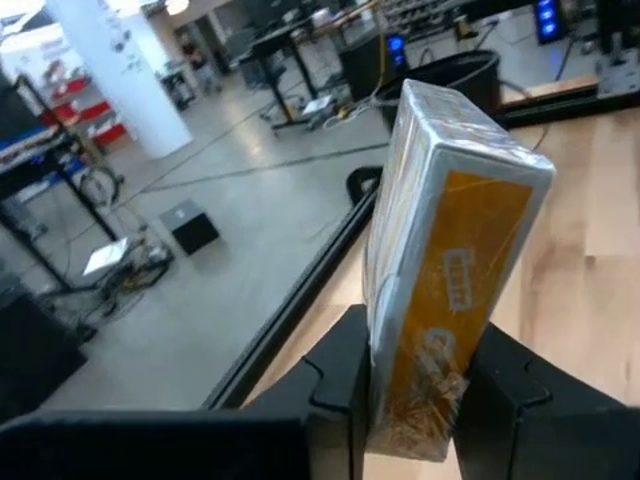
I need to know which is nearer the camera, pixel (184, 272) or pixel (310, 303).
pixel (310, 303)
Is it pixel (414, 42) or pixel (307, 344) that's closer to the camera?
pixel (307, 344)
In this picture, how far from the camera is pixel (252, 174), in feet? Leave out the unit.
13
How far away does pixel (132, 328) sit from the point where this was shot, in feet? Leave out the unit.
8
